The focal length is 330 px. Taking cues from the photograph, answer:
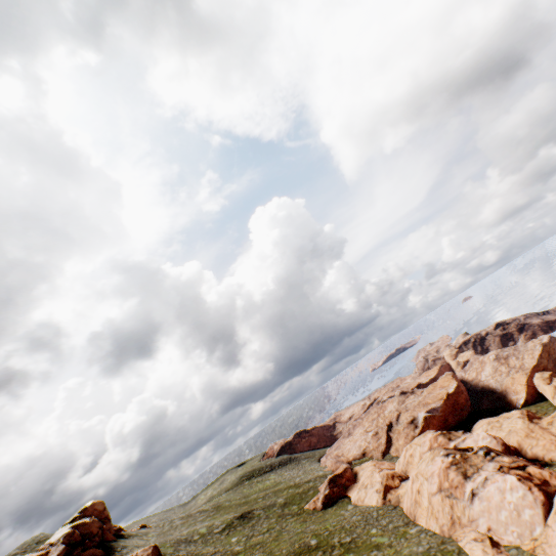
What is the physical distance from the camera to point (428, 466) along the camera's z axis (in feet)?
122

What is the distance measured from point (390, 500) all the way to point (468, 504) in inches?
610

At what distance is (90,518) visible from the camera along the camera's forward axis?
165 feet

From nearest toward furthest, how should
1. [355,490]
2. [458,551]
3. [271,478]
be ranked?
[458,551], [355,490], [271,478]

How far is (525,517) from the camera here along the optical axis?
2657 cm

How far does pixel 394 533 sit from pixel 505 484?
13229mm

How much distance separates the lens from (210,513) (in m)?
63.3

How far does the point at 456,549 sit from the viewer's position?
93.2ft

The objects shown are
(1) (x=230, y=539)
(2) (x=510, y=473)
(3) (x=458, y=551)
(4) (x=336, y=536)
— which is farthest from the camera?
(1) (x=230, y=539)

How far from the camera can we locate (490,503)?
29.1m

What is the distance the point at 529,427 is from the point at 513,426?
8.42 ft

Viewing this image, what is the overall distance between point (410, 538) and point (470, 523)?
20.9 feet

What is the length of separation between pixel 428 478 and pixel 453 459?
3552 millimetres

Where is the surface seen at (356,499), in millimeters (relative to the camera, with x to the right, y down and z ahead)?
(11854, 33003, 49022)

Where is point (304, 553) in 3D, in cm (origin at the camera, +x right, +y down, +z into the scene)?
(300, 3025, 3628)

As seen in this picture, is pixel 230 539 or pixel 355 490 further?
pixel 355 490

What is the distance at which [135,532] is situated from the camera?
5775cm

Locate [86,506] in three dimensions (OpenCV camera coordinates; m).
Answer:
(-33.54, 40.22, 58.81)

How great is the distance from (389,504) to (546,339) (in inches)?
2413

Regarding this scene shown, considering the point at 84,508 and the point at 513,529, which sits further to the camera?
the point at 84,508

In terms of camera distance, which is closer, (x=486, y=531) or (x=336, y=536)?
(x=486, y=531)

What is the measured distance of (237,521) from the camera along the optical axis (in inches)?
2094

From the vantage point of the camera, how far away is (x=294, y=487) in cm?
6448
